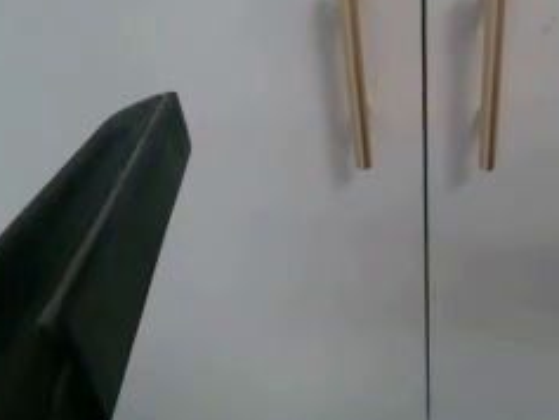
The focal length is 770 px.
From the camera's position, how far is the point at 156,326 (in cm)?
69.9

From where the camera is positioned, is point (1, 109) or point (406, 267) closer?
point (1, 109)

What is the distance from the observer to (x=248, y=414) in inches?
32.11

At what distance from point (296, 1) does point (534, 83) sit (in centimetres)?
14.8

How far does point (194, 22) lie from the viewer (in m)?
0.431

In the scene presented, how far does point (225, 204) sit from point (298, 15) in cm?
17.6

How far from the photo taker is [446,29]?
0.409m

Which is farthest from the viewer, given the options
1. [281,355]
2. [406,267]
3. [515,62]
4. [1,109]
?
[281,355]

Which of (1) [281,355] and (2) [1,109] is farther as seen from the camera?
(1) [281,355]

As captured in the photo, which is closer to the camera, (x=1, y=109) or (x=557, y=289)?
(x=1, y=109)

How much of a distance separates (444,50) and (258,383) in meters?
0.438

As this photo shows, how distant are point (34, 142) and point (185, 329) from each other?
235 mm

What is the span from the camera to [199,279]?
24.93 inches

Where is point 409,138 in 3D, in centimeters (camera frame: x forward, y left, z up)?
(48.0, -8.3, 4.6)

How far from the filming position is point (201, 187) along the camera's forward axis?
0.542 m

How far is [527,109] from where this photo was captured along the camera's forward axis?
44.7 cm

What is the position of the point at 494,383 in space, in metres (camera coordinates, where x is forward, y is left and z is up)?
(0.719, -0.205, -0.166)

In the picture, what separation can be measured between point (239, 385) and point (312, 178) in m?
0.316

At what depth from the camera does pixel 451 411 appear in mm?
774

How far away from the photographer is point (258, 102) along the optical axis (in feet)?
1.551

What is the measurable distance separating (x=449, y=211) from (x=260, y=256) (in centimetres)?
15.2

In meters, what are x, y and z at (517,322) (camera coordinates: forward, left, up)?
(0.633, -0.202, -0.095)

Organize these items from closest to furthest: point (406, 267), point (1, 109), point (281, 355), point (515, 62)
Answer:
point (515, 62) → point (1, 109) → point (406, 267) → point (281, 355)
